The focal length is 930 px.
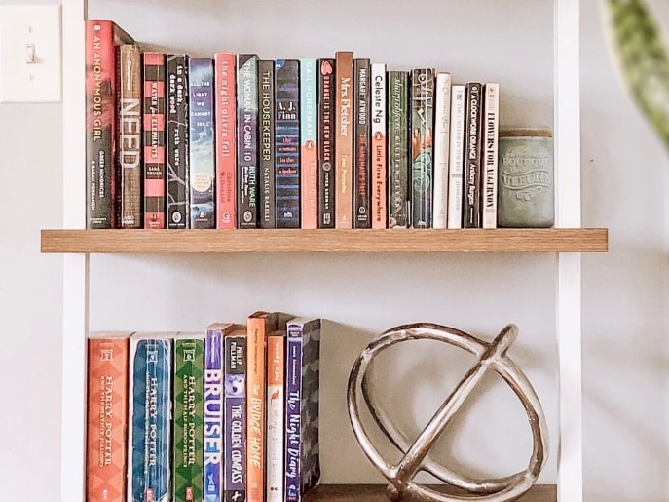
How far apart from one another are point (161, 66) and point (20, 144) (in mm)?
278

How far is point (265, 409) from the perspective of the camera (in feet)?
3.46

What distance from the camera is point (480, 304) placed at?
119 cm

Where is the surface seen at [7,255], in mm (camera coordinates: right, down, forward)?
(-422, 6, 1207)

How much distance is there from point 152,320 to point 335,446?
0.93 feet

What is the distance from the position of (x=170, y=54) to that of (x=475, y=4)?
0.39 m

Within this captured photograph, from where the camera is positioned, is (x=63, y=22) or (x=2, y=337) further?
(x=2, y=337)

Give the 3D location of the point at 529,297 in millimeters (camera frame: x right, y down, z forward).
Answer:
(249, 60, 1188)

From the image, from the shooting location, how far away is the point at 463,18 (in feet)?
3.90

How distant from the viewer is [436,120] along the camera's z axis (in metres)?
1.05

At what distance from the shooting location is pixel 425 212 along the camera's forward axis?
1.05 m

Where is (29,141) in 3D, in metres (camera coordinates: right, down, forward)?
(-0.39, -0.14, 1.21)

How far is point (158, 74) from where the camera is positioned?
104 cm

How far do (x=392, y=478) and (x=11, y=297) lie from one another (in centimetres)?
54

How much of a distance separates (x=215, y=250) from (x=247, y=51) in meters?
0.34

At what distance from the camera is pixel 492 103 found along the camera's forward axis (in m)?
1.05

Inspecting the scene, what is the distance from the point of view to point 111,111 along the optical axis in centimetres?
103

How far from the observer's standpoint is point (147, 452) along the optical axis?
1.06m

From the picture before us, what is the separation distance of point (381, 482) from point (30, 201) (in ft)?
1.89
